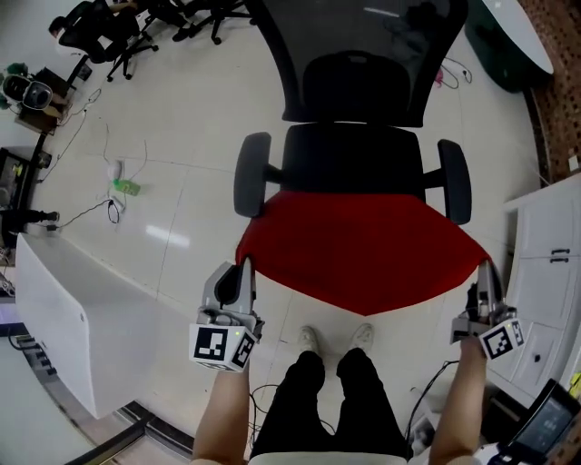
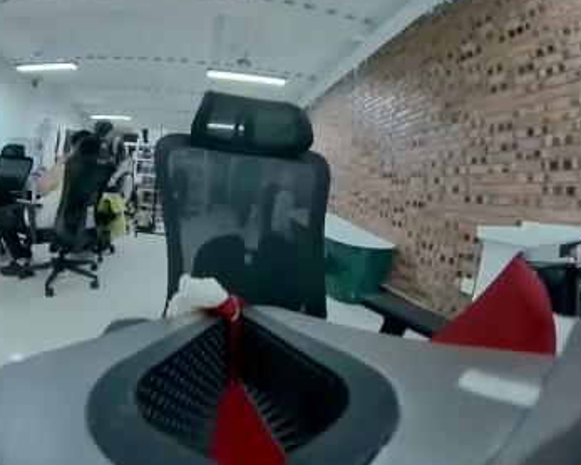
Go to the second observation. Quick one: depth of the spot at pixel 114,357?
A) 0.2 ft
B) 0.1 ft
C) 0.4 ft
A

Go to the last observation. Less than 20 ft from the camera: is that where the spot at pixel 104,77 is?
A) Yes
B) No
A

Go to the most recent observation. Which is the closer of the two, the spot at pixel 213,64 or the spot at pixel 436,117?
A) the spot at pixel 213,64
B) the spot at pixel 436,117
B

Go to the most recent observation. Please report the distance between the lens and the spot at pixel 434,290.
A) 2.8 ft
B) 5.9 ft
B

